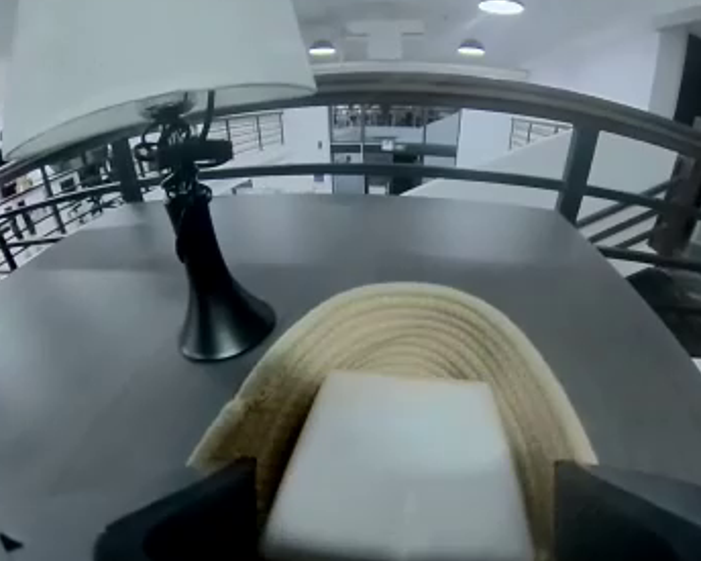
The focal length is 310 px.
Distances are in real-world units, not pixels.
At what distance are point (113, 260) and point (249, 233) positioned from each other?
0.276m

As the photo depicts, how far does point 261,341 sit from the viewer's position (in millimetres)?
296

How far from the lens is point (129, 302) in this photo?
0.391m

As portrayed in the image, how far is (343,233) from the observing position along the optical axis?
0.537m

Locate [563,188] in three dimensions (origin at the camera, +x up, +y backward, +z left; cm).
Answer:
(26.7, -71.3, -56.9)

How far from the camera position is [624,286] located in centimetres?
34.4

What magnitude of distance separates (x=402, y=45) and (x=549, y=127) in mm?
3060

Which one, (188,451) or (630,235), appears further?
(630,235)

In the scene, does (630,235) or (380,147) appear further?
(380,147)

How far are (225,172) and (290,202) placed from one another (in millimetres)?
405

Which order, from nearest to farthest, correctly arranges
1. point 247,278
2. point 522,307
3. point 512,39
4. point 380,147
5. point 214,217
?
point 522,307, point 247,278, point 214,217, point 512,39, point 380,147

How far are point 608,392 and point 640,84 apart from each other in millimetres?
3961

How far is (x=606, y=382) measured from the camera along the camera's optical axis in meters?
0.209

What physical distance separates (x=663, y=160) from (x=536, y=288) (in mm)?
2681

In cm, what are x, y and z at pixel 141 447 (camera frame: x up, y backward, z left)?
(-12.2, -19.9, 16.6)

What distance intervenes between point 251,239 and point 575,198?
81.5 centimetres

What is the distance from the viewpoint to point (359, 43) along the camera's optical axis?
5.091 metres

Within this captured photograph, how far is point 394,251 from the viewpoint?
46.3 cm

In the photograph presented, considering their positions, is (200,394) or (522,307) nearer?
(200,394)

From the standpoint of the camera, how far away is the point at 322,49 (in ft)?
17.218

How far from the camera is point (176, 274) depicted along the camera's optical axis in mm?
451

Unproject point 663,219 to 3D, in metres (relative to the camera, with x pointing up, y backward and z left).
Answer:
(0.584, -1.732, -2.469)

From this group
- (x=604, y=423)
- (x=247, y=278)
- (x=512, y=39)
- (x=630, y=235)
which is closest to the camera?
(x=604, y=423)
